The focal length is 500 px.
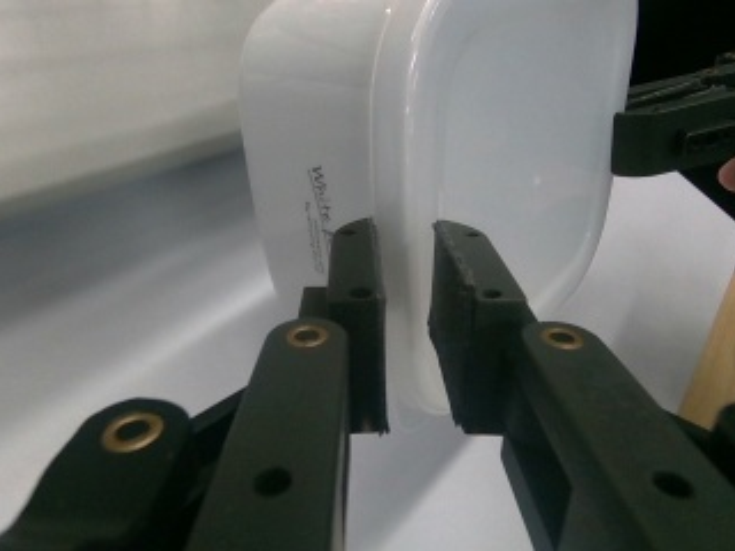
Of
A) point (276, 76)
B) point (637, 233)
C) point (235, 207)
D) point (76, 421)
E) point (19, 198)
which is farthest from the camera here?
point (637, 233)

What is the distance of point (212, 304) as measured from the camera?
0.658 feet

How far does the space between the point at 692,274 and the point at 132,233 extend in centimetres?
36.7

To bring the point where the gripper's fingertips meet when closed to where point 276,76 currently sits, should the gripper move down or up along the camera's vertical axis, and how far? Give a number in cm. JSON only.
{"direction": "up", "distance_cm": 5.7}

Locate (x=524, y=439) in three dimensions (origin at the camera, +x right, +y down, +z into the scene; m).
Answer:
(0.025, 0.026, 0.078)

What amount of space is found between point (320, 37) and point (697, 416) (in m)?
0.281

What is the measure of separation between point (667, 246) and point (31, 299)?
0.392 metres

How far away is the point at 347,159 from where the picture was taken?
12.9 centimetres

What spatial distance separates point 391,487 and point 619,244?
25.0cm

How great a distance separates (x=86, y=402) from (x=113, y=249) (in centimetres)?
6.3

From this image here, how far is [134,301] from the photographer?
7.45 inches

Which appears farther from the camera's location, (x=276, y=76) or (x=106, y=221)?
(x=106, y=221)

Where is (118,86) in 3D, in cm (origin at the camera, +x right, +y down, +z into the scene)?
(-11.4, -8.6, 22.7)

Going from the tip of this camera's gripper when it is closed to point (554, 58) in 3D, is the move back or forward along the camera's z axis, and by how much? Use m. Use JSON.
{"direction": "forward", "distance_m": 0.042}

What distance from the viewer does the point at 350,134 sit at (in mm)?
125

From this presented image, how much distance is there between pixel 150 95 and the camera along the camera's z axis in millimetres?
232

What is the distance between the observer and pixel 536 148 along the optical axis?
0.550 feet

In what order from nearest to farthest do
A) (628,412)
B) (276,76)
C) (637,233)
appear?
(628,412)
(276,76)
(637,233)

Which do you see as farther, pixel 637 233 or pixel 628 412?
pixel 637 233

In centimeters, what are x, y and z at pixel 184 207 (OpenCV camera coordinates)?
(-8.1, -3.0, 22.3)

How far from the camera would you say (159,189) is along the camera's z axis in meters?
0.223

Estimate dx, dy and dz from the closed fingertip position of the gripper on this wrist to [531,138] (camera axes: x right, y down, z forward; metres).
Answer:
(0.044, -0.048, 0.054)

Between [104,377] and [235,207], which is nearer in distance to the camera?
[104,377]

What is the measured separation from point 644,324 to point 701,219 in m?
0.177

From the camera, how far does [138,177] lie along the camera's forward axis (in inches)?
8.41

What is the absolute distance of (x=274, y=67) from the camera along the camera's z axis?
0.138 meters

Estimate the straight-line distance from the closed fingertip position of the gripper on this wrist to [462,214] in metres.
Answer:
0.056
